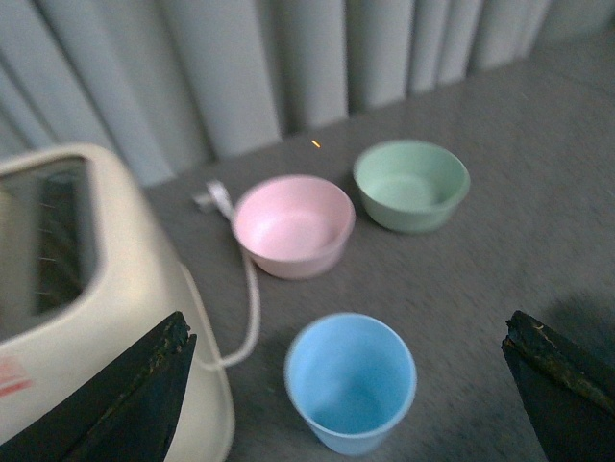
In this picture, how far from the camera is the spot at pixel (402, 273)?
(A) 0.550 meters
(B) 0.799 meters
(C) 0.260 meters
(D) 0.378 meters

(D)

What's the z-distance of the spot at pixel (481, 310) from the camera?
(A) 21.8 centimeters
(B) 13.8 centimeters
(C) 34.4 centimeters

(C)

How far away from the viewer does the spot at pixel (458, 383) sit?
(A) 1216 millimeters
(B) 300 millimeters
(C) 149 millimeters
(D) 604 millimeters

(B)

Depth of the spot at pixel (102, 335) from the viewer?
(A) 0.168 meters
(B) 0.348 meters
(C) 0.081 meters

(A)

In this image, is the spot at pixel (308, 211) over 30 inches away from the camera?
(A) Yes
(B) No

(B)

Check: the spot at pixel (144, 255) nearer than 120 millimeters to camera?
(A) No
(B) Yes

(A)

